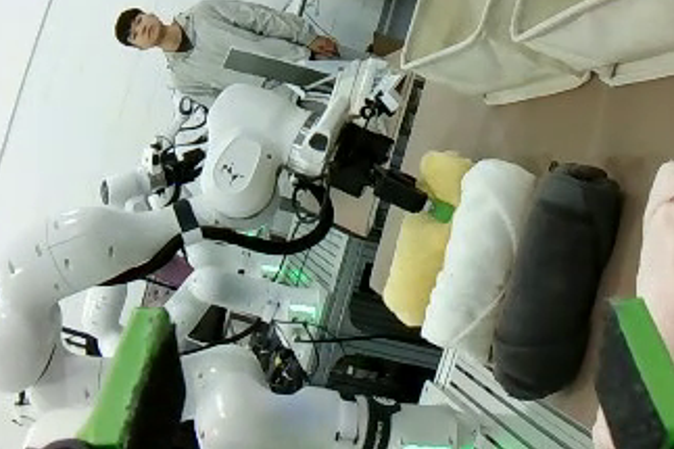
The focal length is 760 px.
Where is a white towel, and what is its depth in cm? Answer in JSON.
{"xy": [460, 320], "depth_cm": 76.8}
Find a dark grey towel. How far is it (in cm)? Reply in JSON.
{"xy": [566, 241], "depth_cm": 63.0}
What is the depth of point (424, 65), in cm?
92.7
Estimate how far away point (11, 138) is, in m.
4.179
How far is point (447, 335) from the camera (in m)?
0.769
